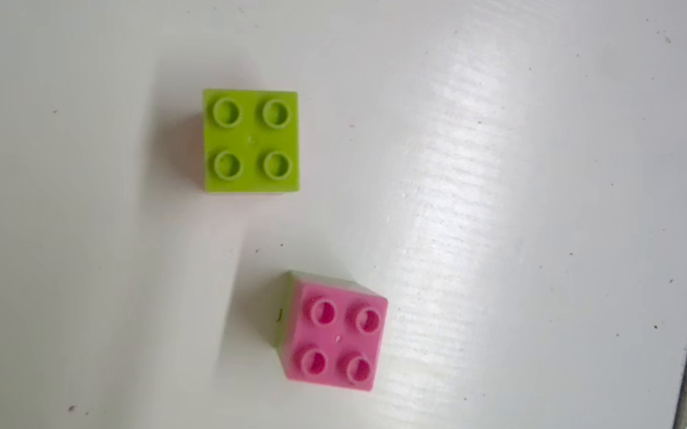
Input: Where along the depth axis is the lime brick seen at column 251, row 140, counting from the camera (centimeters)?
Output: I'd say 16.5 cm.
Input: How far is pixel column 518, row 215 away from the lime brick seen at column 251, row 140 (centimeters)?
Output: Around 13.3 cm.
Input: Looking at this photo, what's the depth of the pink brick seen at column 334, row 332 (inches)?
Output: About 6.8 in from the camera.
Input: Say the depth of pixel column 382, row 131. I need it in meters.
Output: 0.217 m from the camera.
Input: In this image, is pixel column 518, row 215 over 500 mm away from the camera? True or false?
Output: False
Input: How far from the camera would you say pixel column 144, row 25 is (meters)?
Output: 0.192 m, roughly.
